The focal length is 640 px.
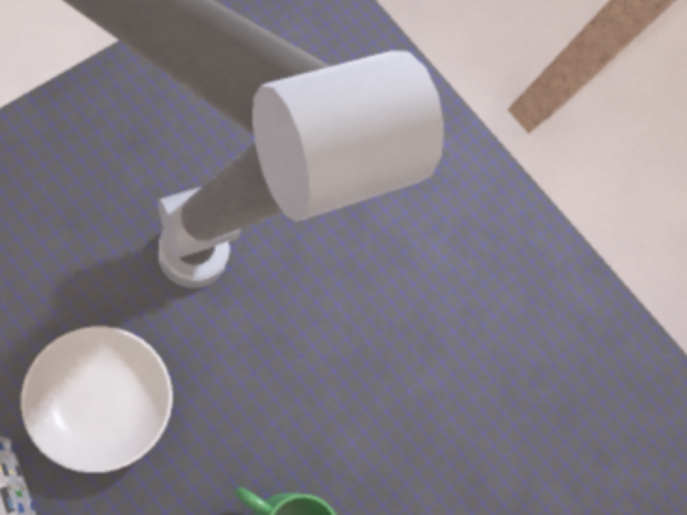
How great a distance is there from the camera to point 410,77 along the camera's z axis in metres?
0.289

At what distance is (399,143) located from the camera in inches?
11.21

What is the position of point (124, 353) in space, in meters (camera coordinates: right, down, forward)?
(-0.240, 0.103, 0.675)

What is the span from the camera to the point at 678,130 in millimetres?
2295

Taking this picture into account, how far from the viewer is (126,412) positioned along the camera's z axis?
663 mm

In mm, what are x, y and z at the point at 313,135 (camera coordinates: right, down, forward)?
(-13, -49, 267)

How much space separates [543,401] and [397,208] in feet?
0.990

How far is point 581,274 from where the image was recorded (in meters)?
0.893

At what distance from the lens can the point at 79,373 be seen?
2.176 feet

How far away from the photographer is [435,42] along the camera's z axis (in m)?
2.141

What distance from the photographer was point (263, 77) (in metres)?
0.305

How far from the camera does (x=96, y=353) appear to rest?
0.670 m

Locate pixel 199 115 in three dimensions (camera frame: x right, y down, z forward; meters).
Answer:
(-0.182, -0.177, 0.815)
